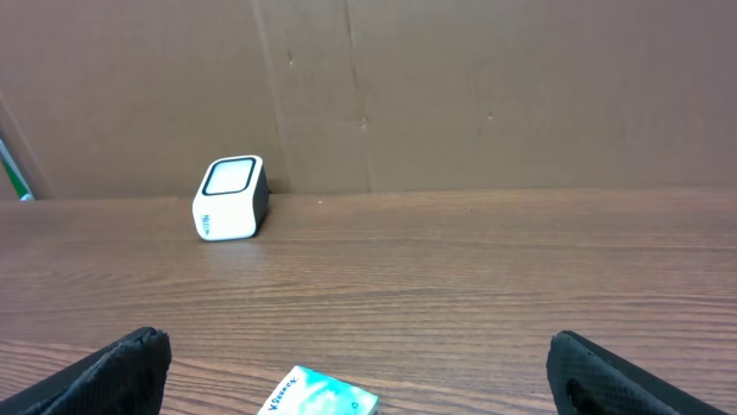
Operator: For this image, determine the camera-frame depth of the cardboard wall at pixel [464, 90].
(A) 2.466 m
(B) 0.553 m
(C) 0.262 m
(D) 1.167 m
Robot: B
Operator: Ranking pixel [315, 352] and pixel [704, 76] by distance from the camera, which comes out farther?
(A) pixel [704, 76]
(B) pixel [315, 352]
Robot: A
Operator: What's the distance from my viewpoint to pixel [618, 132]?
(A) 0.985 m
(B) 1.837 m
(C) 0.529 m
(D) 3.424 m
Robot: C
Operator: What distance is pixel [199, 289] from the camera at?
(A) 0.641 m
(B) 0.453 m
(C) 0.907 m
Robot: B
